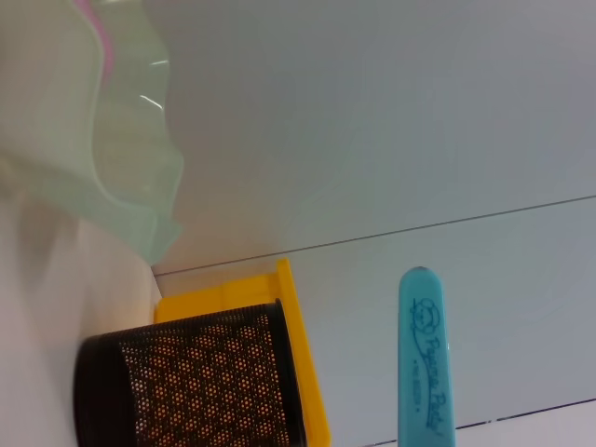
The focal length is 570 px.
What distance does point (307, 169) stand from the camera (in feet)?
1.539

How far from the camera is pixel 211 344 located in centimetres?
28.4

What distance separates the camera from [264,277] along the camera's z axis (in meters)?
0.493

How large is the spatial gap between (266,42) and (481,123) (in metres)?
0.192

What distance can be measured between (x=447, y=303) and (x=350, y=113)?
276 millimetres

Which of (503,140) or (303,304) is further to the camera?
(303,304)

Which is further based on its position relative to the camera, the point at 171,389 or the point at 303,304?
the point at 303,304

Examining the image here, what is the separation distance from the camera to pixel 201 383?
27.6 cm

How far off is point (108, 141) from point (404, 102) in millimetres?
233

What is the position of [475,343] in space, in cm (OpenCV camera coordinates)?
(21.7, 13.9, 67.6)

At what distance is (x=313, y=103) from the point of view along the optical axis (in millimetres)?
430

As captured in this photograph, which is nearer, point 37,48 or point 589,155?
point 37,48

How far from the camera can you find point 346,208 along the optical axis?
504mm

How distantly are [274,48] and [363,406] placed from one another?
502 millimetres

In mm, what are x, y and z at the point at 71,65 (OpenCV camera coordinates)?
(-65, -47, 169)

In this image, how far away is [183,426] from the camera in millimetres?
271

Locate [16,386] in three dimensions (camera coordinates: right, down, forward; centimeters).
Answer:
(-10.3, 6.0, 21.5)

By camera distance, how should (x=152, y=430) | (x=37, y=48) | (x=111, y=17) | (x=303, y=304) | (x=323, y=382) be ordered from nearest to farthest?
(x=37, y=48)
(x=152, y=430)
(x=111, y=17)
(x=303, y=304)
(x=323, y=382)

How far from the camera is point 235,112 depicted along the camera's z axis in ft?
1.393

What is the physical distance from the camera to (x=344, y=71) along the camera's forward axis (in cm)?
41.7

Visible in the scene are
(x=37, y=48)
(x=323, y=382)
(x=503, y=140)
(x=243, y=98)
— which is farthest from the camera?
(x=323, y=382)

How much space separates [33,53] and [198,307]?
331mm

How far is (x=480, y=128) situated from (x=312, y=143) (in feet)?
0.459
